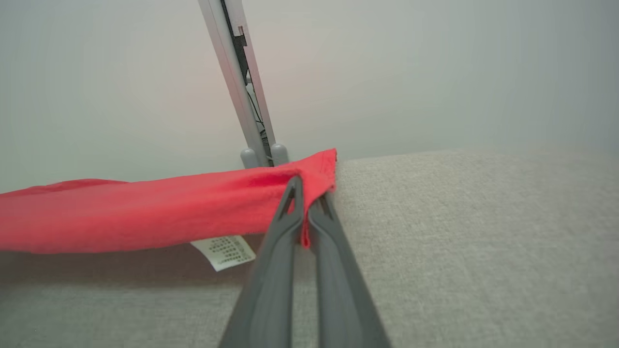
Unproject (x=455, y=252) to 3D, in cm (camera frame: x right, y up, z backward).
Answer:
(10.6, -5.9, -16.8)

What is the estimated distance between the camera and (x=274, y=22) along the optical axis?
441mm

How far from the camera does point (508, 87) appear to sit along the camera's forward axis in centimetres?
49.5

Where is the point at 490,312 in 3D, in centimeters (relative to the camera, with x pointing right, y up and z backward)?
(10.6, -8.4, -13.3)

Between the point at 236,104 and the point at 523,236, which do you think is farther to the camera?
the point at 236,104

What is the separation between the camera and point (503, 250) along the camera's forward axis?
6.46 inches

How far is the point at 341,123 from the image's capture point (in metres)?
0.558

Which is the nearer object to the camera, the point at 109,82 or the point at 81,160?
the point at 109,82

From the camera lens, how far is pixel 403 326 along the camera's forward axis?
13.3 cm

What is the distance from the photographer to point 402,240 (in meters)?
0.182

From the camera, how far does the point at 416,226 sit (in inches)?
7.54

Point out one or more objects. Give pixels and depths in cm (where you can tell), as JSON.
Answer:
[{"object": "red garment", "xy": [144, 212]}, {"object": "metal rail", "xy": [242, 81], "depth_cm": 51.4}, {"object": "white label", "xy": [224, 252]}]

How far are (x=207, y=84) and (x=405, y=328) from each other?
1.747 ft

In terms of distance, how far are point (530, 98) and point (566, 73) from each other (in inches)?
3.12

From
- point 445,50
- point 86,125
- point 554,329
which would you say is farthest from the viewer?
point 86,125

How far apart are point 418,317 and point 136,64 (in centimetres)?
61.5

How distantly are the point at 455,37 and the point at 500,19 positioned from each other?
84 millimetres

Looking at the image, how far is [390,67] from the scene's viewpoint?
482mm
